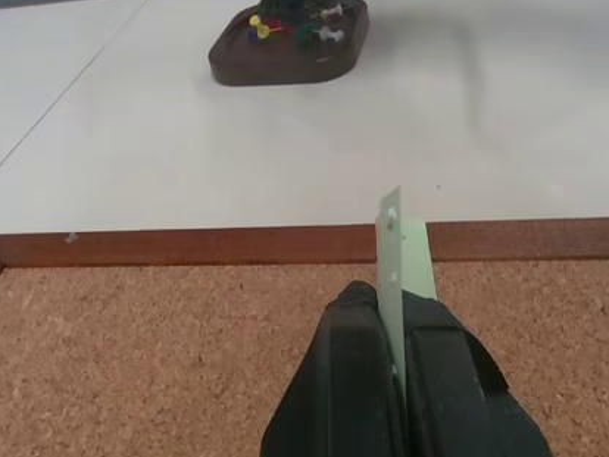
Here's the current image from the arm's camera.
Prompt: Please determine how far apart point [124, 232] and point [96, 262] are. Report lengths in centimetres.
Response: It comes to 1.6 cm.

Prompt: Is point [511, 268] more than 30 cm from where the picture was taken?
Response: no

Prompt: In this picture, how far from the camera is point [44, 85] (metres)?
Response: Looks like 0.399 m.

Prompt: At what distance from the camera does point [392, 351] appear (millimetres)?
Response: Depth: 73 mm.

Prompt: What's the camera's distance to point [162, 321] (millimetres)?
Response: It's 199 mm away.

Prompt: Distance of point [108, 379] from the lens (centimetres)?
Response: I'd estimate 18.4 cm.

